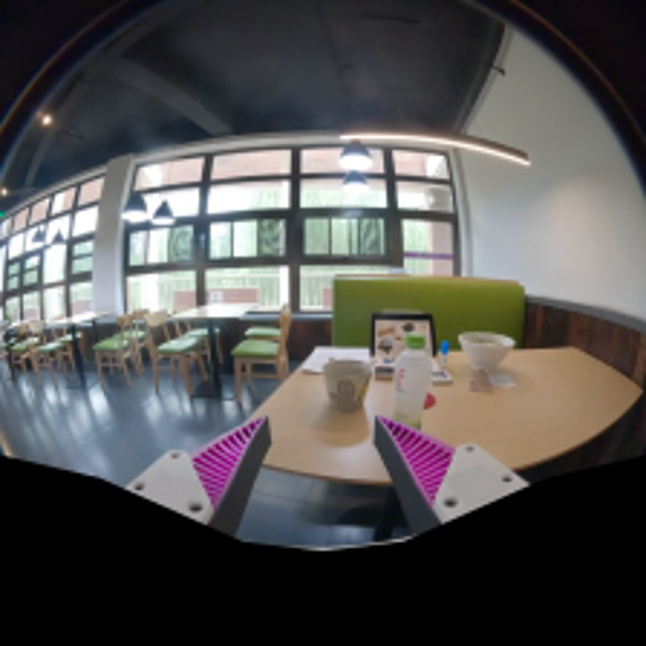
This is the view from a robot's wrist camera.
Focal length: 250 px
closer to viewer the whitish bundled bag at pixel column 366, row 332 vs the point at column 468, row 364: No whitish bundled bag in this image
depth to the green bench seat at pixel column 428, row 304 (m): 1.369
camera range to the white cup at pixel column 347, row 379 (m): 0.475
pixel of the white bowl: column 485, row 356
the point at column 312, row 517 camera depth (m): 0.927
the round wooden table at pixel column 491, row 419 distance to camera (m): 0.392
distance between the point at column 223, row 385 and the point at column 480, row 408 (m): 2.673
